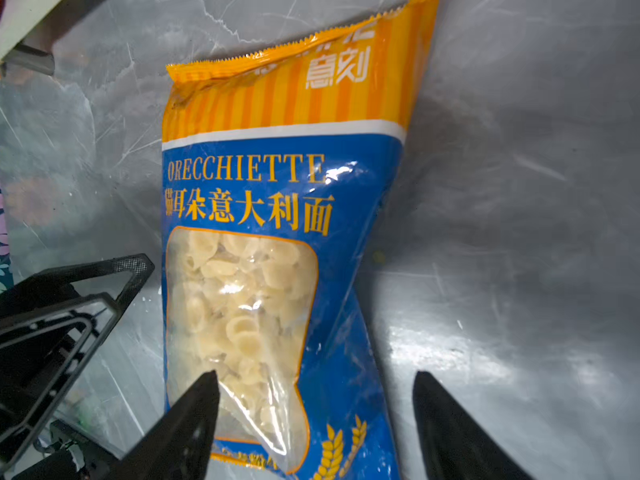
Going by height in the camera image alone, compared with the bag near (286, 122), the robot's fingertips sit lower.
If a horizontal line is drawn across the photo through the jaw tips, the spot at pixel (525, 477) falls below it.
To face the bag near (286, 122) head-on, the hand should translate 10 mm to the left and 75 mm up.
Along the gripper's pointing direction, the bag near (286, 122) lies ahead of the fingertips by 65 mm.
